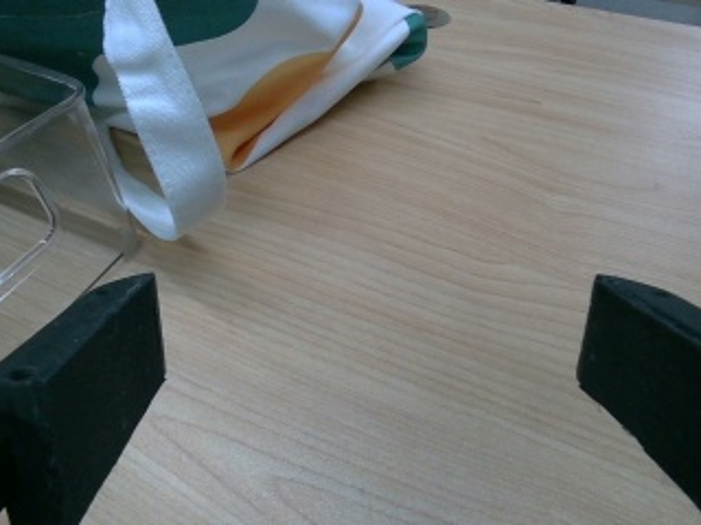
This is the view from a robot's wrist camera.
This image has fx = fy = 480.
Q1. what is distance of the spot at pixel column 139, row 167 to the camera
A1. Depth: 261mm.

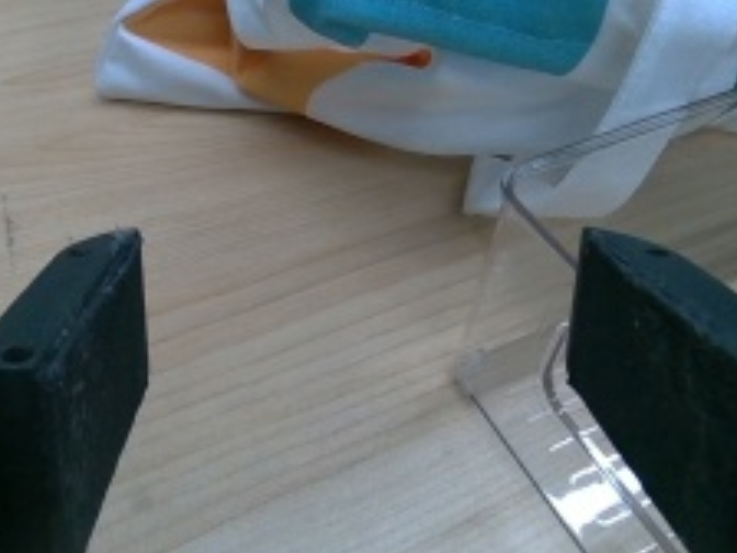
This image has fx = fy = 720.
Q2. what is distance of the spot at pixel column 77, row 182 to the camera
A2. Depth: 272mm.

